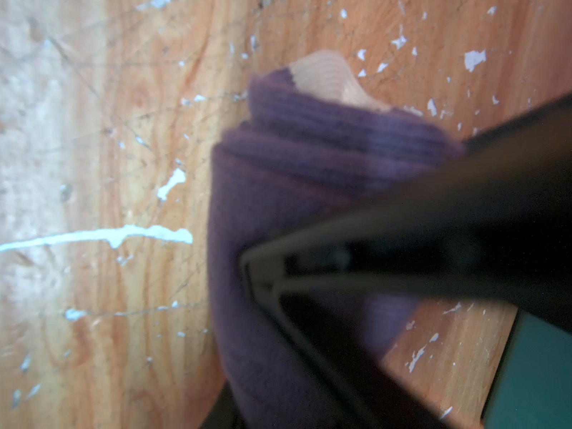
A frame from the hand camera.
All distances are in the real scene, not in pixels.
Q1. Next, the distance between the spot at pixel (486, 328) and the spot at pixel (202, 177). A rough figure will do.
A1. Roughly 10 in

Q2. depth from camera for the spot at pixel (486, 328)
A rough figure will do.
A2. Roughly 8 in

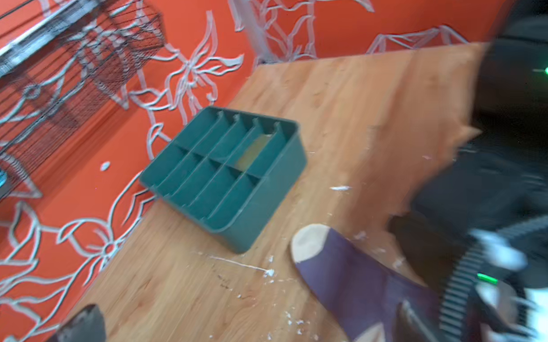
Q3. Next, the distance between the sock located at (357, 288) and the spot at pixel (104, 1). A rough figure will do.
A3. Roughly 26 in

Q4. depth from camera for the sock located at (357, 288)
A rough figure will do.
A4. Roughly 16 in

